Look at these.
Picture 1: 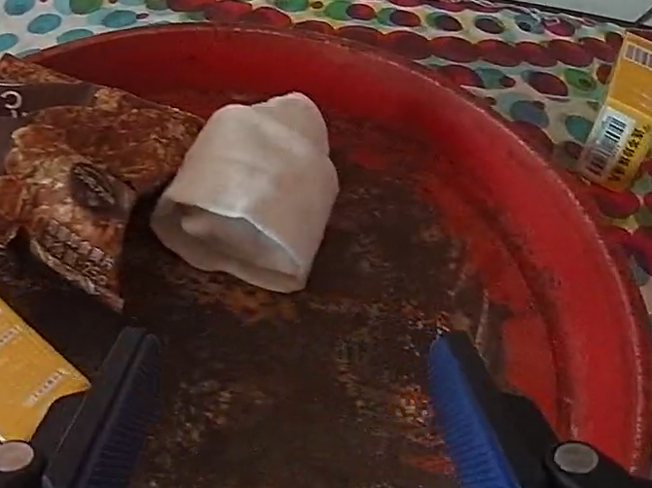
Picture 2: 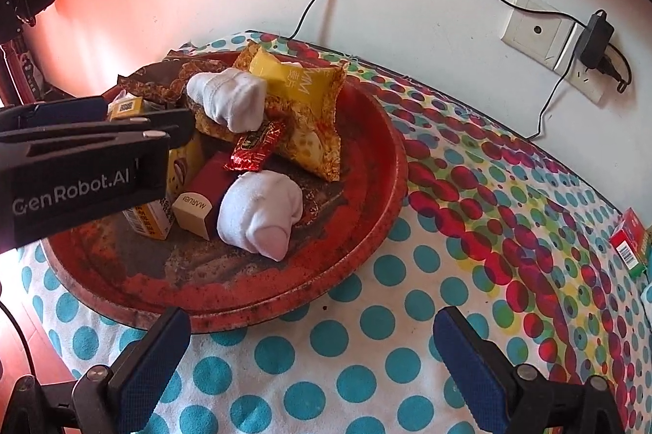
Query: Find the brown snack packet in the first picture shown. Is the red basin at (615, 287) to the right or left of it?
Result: right
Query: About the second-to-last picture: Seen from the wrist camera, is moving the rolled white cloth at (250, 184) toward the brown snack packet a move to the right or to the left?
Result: left
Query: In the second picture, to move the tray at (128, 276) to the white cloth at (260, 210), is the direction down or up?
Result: up
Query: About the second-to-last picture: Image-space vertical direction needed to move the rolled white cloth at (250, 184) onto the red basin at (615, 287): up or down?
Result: down
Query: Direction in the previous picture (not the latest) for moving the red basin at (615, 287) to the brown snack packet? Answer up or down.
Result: up
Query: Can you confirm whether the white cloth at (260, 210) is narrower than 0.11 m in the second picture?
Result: yes
